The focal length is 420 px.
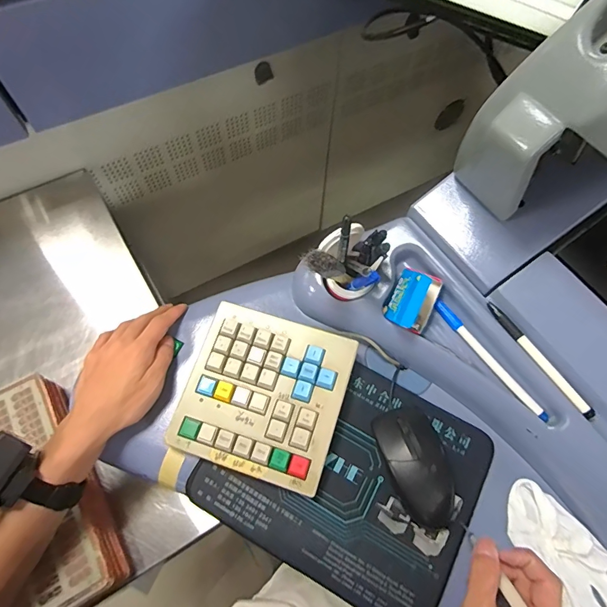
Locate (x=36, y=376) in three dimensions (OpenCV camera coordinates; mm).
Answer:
(-320, 88, 503)

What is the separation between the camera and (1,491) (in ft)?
1.176

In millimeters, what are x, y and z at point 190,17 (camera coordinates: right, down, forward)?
(-143, -361, 532)

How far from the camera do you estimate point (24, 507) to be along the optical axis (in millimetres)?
377

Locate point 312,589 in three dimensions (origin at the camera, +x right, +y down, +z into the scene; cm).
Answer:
(1.2, 38.0, 55.9)

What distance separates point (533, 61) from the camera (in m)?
0.312

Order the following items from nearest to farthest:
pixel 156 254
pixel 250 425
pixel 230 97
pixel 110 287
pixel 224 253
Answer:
pixel 250 425 < pixel 110 287 < pixel 230 97 < pixel 156 254 < pixel 224 253

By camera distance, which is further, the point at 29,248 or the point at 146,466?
the point at 29,248

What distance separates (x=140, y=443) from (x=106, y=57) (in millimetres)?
475

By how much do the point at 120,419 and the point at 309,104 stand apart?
70.0cm

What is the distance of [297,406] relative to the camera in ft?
1.361

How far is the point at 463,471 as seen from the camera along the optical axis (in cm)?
41.8

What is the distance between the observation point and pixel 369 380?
455 millimetres

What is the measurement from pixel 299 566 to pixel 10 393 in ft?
1.249

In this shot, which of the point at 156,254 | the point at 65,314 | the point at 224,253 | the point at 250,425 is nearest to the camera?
the point at 250,425

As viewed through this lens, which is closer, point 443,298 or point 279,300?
point 443,298

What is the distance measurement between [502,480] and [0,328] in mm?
647

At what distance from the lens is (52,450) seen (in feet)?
1.283

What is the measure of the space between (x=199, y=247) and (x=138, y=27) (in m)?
0.532

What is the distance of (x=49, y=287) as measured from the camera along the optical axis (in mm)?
598

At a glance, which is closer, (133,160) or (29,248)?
(29,248)

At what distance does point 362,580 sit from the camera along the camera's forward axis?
1.261 feet

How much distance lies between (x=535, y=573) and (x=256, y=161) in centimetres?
82.2
